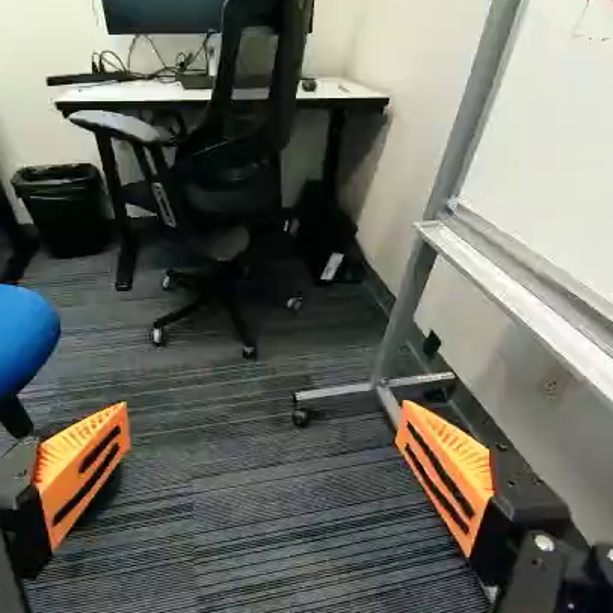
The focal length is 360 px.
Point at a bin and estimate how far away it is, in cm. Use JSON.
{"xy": [62, 195], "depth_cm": 171.6}
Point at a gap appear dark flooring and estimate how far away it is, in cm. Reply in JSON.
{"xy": [260, 545], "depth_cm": 90.1}
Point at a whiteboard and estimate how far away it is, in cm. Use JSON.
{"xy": [595, 165], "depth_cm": 46.7}
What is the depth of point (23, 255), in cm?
188.8
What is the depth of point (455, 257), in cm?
66.2
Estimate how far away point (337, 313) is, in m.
1.615
